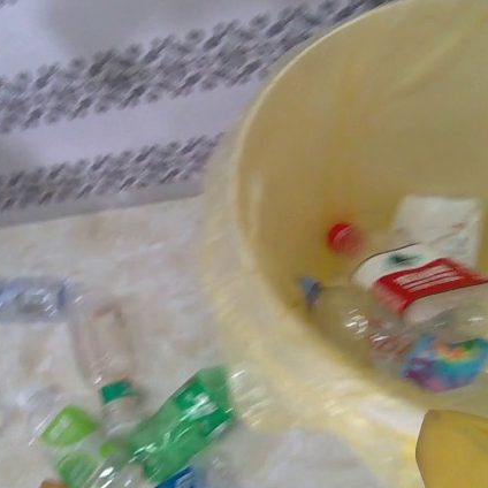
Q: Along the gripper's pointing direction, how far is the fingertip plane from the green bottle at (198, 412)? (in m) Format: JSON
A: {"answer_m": 0.256}
